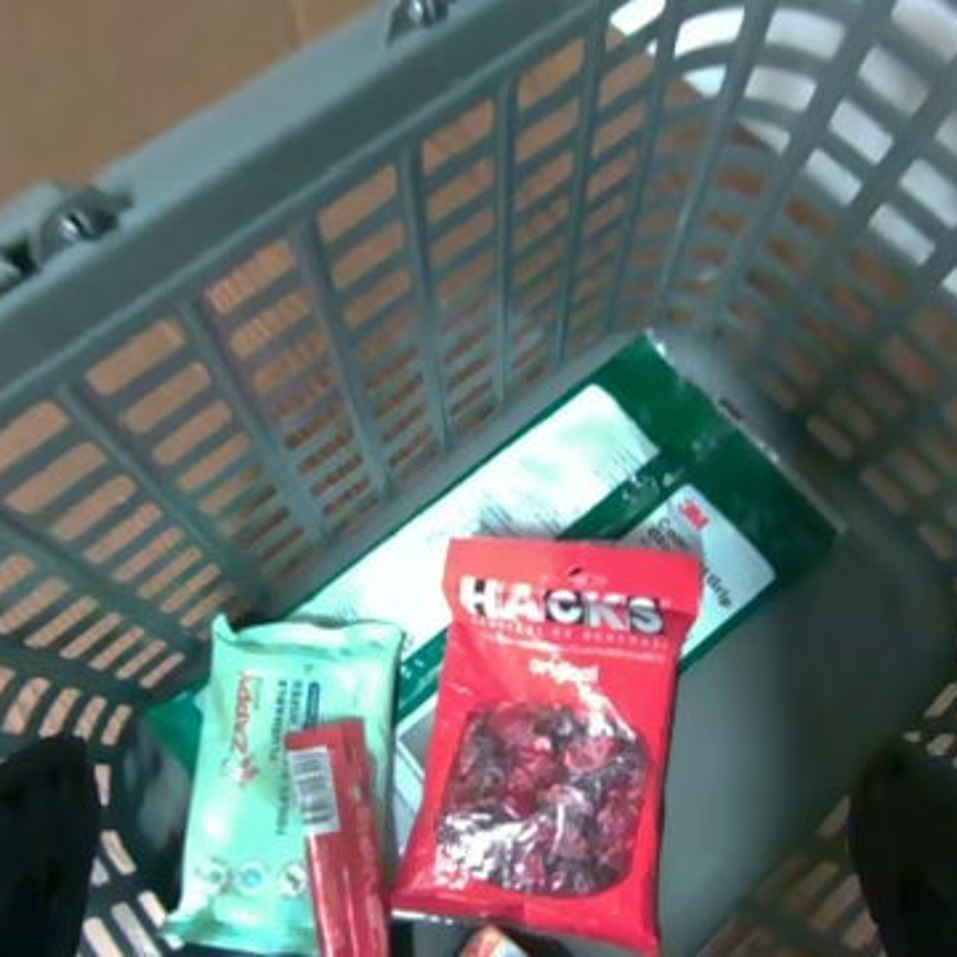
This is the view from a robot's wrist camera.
Operator: Advance the TCP 10 cm along its approach direction: would it remain short of the barcode?
A) Yes
B) No
Robot: A)
Operator: My hand camera: how far up or down to the grey basket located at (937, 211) from my aim?
A) 2.4 cm up
B) 2.4 cm down
Robot: A)
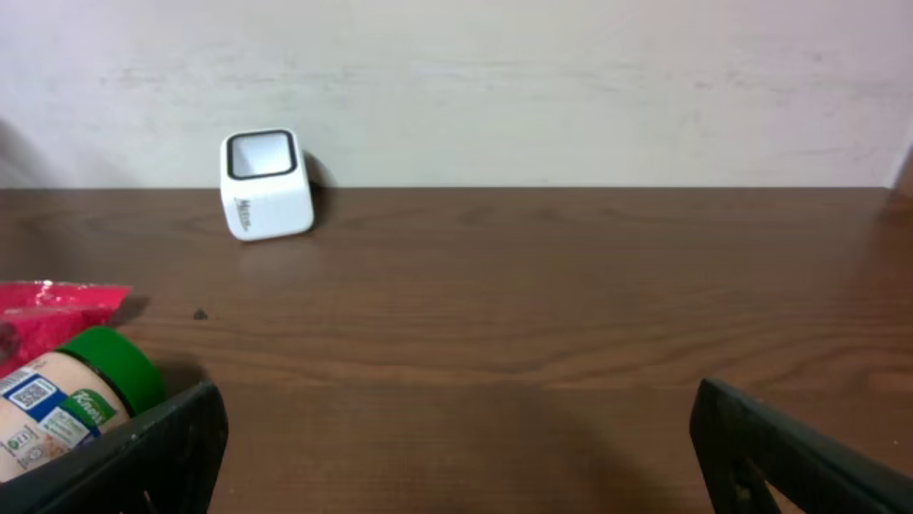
Operator: Advance the TCP 13 cm along its approach direction: would it remain short of the red bag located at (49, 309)?
A) No
B) Yes
Robot: B)
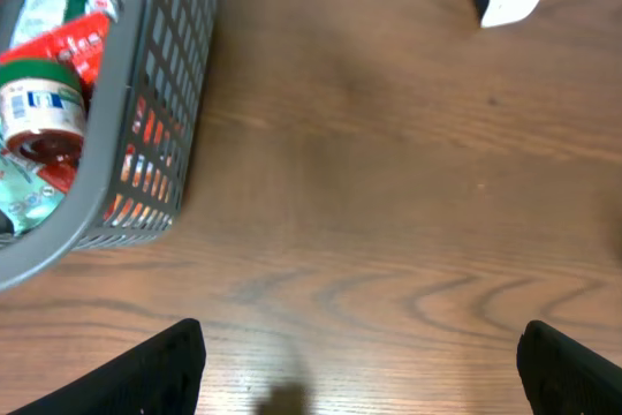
Operator: Advance the TCP 56 cm along its approach direction: would it remain short of the jar?
A) No
B) Yes
Robot: A)
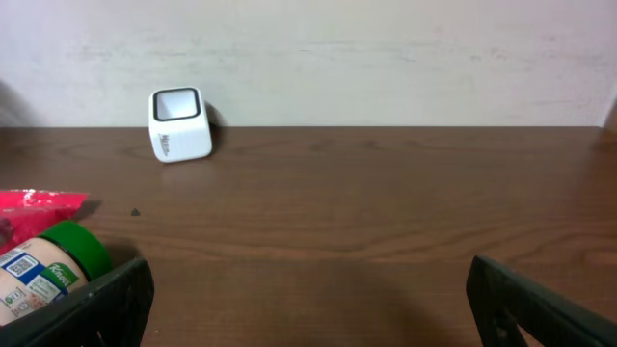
Operator: Advance the TCP 40 cm along its approach direction: would it remain short of the red bag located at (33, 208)?
A) No
B) Yes
Robot: A)
